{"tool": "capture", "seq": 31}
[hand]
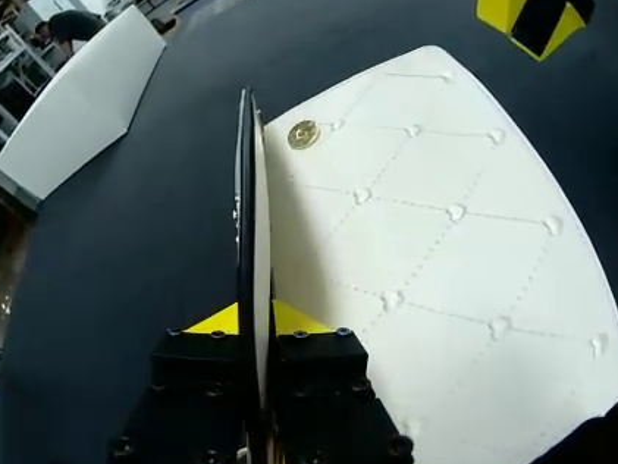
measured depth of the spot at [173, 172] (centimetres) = 30.1
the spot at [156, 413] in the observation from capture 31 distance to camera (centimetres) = 6.0
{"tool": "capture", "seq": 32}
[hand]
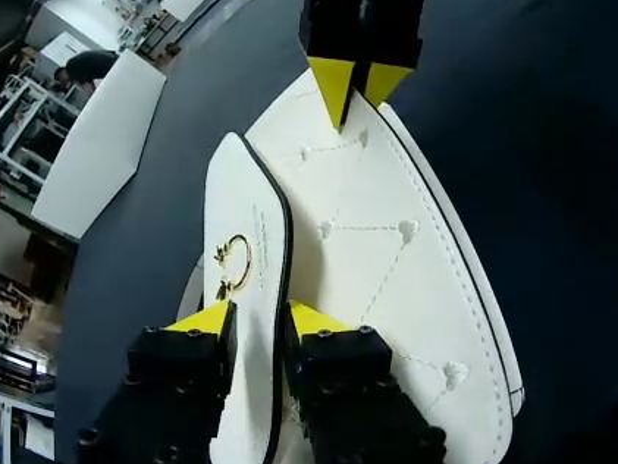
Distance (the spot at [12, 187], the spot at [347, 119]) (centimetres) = 334.1
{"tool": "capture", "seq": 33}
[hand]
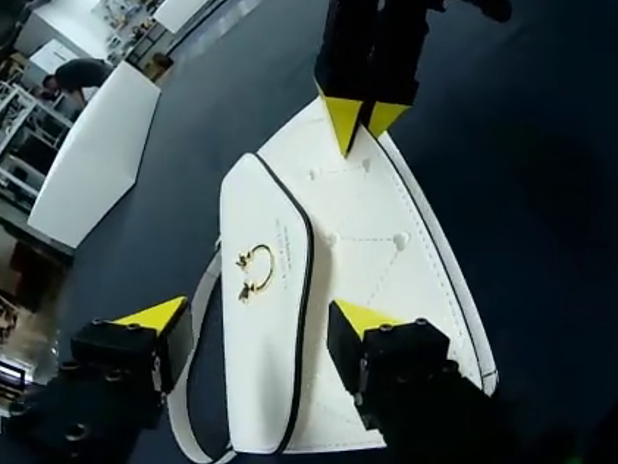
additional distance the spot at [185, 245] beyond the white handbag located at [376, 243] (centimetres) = 18.6
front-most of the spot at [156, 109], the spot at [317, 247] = spot at [317, 247]
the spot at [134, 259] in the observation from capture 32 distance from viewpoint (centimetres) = 35.9
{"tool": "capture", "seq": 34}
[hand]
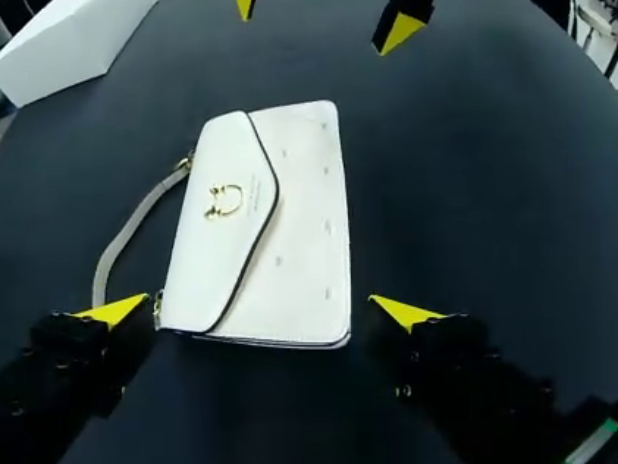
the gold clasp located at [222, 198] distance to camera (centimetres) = 23.0
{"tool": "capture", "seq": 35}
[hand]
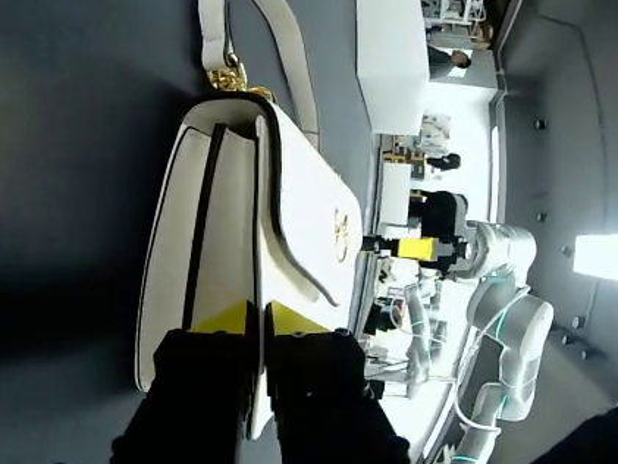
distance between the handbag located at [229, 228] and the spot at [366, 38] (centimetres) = 61.0
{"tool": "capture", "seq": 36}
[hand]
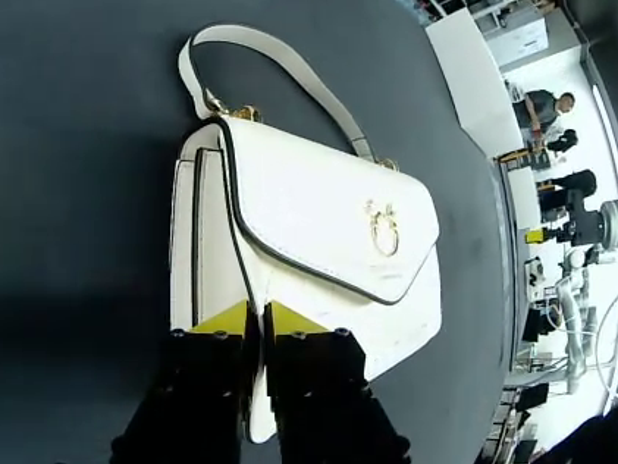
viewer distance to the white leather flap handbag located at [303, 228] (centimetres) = 13.0
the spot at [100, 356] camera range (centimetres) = 11.5
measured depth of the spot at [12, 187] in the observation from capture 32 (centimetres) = 192.6
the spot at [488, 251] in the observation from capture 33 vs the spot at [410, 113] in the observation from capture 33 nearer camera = spot at [488, 251] in the observation from capture 33
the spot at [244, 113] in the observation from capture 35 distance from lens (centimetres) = 12.0
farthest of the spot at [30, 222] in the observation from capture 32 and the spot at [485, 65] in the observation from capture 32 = spot at [30, 222] in the observation from capture 32
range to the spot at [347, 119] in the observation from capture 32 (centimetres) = 13.8
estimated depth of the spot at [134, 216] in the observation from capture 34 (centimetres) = 28.9
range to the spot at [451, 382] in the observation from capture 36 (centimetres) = 42.7
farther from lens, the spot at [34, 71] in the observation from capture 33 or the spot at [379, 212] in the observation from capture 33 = spot at [34, 71] in the observation from capture 33
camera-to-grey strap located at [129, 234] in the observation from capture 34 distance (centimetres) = 28.2
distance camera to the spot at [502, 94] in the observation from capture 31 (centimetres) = 18.6
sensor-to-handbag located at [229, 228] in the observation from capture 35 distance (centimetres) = 11.7
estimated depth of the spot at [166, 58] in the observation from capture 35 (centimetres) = 10.7
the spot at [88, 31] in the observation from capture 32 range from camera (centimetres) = 352.5
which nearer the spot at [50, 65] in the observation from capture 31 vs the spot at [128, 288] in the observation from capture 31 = spot at [128, 288] in the observation from capture 31
